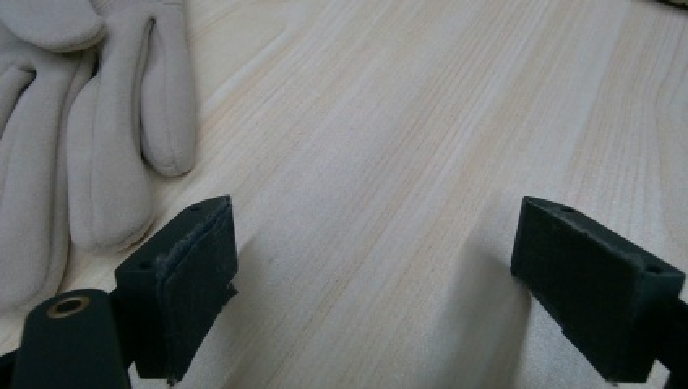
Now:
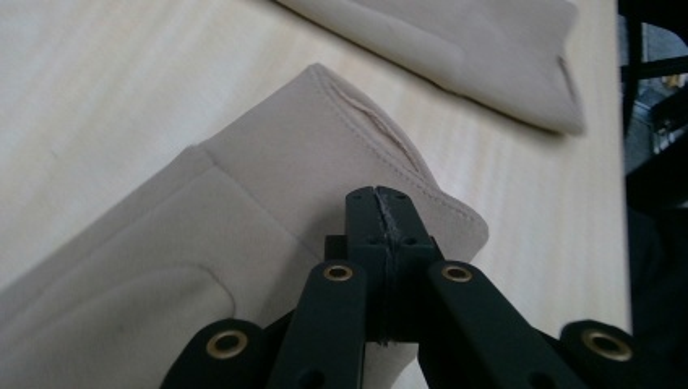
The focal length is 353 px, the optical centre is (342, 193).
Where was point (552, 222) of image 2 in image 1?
out of view
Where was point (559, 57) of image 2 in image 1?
out of view
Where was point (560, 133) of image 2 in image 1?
out of view
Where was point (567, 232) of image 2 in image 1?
out of view
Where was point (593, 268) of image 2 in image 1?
out of view
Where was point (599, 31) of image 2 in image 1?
out of view
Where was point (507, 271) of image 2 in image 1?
out of view
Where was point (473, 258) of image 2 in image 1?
out of view
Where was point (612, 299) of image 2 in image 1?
out of view
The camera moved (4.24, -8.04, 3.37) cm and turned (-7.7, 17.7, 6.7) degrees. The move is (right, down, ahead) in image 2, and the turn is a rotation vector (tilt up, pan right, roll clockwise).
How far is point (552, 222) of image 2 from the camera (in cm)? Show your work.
Same point in image 1: out of view, so can't triangulate
Depth by eye: about 13.9 cm
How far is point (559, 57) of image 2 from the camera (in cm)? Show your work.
Same point in image 1: out of view, so can't triangulate
Depth by eye: about 17.7 cm
